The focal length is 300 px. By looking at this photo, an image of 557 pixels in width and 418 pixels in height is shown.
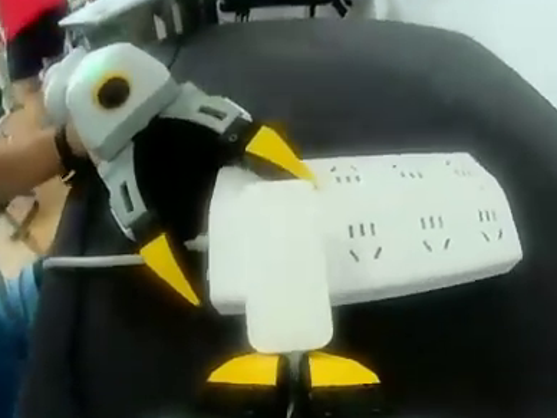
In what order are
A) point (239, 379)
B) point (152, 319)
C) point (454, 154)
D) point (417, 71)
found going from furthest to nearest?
point (417, 71) > point (454, 154) > point (152, 319) > point (239, 379)

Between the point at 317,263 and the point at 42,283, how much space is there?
0.732 feet

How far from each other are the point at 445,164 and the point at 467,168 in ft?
0.06

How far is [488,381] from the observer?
12.7 centimetres

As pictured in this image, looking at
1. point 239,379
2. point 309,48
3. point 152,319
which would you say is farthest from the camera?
point 309,48

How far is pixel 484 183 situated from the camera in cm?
17.9

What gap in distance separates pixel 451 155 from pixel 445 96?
160 millimetres

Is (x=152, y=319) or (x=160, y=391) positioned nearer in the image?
(x=160, y=391)

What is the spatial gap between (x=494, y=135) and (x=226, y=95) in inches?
12.11

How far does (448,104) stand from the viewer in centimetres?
30.6

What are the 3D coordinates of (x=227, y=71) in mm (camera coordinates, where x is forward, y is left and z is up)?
(368, 68, 181)

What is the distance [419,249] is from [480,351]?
79mm

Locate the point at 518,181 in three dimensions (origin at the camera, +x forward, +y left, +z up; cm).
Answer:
(22.5, -23.1, 2.8)

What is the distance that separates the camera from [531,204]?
0.21 m

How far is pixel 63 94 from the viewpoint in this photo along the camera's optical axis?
0.16 metres

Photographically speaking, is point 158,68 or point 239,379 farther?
point 158,68

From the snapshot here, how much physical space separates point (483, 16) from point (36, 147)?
0.81 meters

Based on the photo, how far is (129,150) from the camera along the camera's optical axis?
0.631 ft

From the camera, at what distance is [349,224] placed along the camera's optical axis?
6.58 inches

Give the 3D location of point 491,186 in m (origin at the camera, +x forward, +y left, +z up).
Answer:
(0.176, -0.150, 0.017)

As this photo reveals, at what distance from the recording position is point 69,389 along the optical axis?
0.14 meters

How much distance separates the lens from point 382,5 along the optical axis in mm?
922

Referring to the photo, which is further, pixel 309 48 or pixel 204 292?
pixel 309 48
